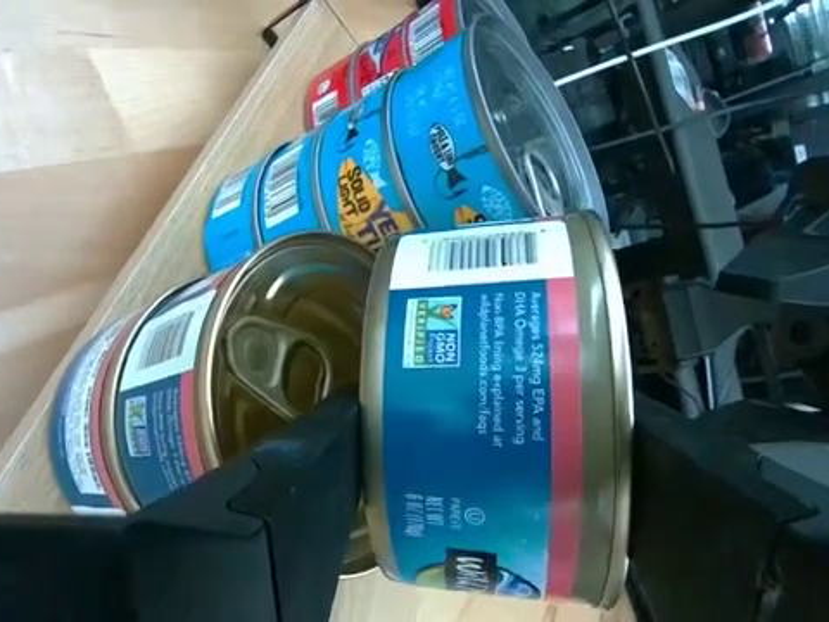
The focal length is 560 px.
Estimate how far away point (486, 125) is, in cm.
16.2
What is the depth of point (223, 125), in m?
0.272
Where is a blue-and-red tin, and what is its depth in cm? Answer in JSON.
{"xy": [494, 346], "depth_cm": 9.1}
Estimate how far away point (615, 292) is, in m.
0.092
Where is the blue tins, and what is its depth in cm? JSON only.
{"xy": [434, 140], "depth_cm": 17.3}
